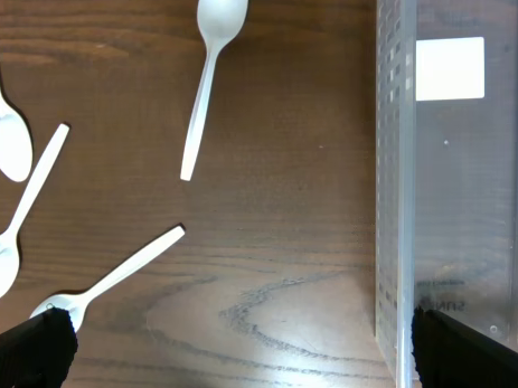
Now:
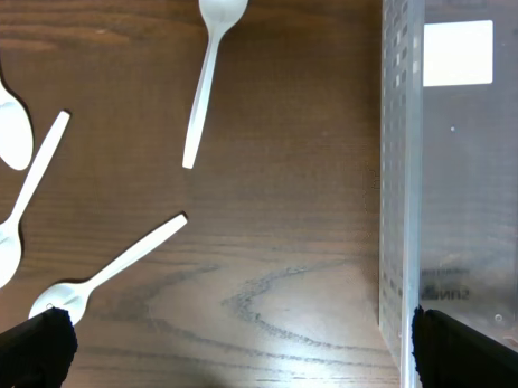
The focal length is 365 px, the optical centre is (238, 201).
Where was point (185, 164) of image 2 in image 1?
[183, 177]
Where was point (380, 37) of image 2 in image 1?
[375, 52]
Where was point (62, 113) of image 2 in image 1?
[61, 126]
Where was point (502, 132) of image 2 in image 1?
[495, 145]
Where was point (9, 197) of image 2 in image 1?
[8, 208]
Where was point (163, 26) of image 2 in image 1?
[162, 41]
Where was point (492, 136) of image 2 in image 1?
[485, 150]
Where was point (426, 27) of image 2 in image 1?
[419, 44]
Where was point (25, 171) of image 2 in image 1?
[24, 183]
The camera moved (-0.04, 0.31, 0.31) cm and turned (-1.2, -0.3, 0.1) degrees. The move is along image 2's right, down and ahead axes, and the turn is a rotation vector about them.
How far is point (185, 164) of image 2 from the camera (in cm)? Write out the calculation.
Same point in image 1: (183, 177)
Lens distortion: small
Without the rotation = (183, 177) rotated by (1.2, 0.3, -0.1) degrees = (185, 169)
Shift in y = 169 − 164 = 5 px, too small to triangulate
Depth ≈ 29.0 cm
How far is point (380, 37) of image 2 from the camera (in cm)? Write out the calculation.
Same point in image 1: (375, 52)
Lens distortion: small
Without the rotation = (375, 52) rotated by (1.2, 0.3, -0.1) degrees = (378, 42)
Shift in y = 42 − 37 = 5 px, too small to triangulate
Depth ≈ 27.1 cm
